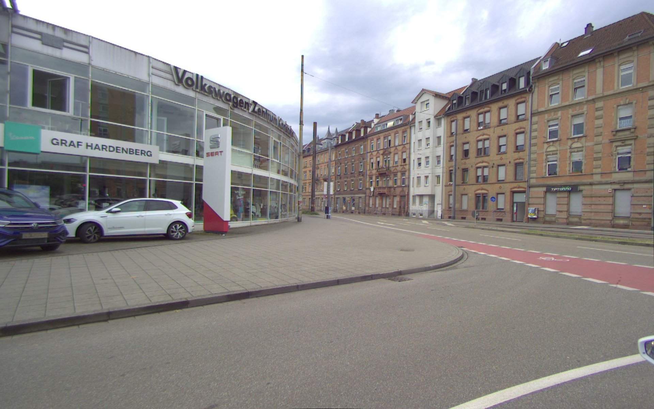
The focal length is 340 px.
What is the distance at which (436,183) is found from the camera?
161 feet

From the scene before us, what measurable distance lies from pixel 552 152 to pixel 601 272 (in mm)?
32257

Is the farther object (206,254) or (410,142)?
(410,142)

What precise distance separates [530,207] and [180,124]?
34986 mm

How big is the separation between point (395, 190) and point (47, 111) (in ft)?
163

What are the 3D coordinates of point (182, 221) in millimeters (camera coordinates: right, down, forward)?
(-5342, 514, 12141)

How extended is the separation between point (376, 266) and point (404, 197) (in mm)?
48469

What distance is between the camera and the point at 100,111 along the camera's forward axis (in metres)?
16.2

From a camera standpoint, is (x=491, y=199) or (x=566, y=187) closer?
(x=566, y=187)

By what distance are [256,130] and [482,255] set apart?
57.6 ft

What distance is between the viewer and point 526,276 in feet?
25.1

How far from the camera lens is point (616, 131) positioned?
29.8 metres

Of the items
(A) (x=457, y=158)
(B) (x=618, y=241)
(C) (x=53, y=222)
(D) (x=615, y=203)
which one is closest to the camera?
(C) (x=53, y=222)

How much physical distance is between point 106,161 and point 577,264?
57.3 feet

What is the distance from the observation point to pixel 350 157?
70804 mm

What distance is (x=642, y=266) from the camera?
8.97 metres

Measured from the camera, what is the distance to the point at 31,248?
27.8ft

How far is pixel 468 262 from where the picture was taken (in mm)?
9673

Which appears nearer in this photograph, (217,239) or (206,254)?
(206,254)

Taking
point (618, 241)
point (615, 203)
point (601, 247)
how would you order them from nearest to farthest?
point (601, 247), point (618, 241), point (615, 203)

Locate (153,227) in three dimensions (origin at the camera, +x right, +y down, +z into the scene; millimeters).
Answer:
(-6084, 677, 11556)

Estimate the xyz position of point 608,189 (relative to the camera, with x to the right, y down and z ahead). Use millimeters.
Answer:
(25200, -1531, 30270)

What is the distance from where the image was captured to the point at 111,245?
9410 millimetres
